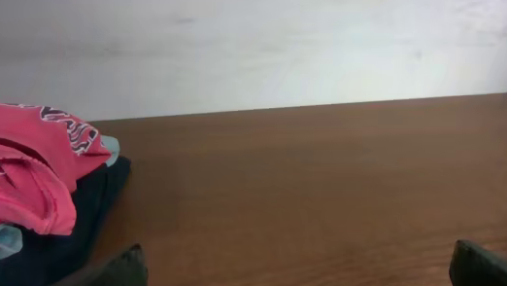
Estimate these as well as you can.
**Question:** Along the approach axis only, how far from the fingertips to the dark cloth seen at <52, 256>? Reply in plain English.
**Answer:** 119 mm from the fingertips.

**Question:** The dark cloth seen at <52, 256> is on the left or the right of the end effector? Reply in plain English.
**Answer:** It's left for the dark cloth seen at <52, 256>.

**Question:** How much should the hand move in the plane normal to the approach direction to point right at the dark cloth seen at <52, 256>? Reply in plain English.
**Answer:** Move the gripper 203 mm left and 122 mm down.

